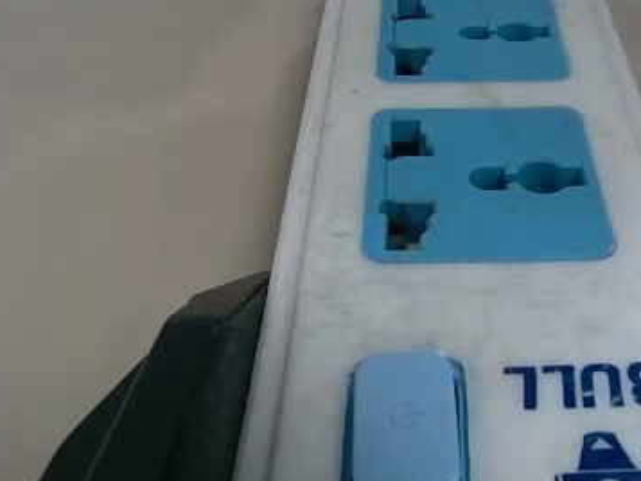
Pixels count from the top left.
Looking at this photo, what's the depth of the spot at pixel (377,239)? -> 9.2 cm
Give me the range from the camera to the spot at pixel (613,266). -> 8.4 cm
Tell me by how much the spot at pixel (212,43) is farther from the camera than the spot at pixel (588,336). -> 12.2 cm
